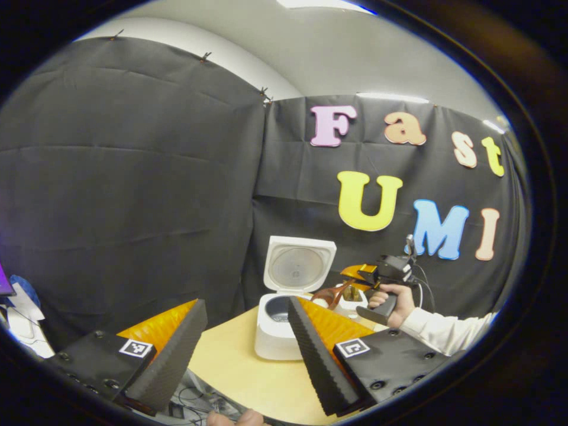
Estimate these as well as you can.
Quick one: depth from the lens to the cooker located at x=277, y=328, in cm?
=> Approx. 45.7 cm.
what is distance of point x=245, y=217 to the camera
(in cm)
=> Approx. 116.2 cm.
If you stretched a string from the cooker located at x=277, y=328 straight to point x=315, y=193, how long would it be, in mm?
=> Approx. 835 mm.
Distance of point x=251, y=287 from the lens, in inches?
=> Approx. 48.2 in.
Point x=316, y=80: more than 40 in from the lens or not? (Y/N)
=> Y.
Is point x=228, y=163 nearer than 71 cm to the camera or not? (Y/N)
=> N.
